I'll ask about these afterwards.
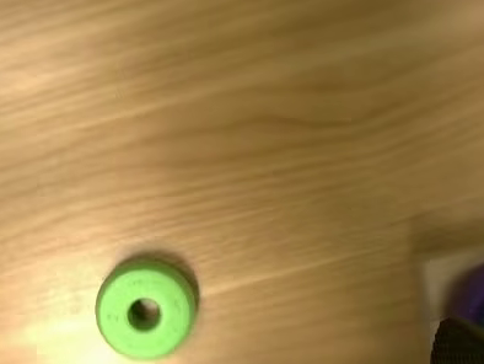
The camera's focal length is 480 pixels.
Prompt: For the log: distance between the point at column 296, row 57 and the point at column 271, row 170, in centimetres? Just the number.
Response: 6.4

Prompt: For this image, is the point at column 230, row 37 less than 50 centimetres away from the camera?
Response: Yes

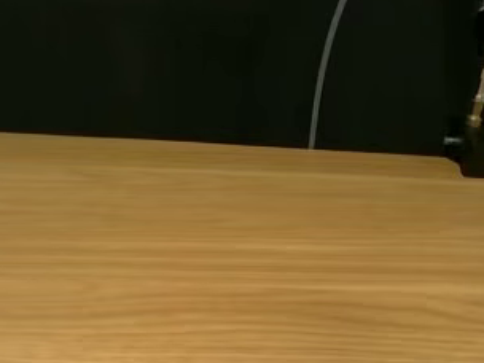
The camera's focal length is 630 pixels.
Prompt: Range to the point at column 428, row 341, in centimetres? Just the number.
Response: 35.7

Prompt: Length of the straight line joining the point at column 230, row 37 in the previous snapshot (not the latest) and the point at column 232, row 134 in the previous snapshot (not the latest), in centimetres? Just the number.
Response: 5.4

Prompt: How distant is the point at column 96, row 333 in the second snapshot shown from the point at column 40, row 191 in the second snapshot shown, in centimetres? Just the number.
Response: 19.0

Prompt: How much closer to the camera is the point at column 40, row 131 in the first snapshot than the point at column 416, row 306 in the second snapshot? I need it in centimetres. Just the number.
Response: 13.3

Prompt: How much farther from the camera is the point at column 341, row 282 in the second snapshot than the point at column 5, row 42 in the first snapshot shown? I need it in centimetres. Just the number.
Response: 15.6

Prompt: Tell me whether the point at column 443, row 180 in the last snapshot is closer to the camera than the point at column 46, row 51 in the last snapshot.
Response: Yes

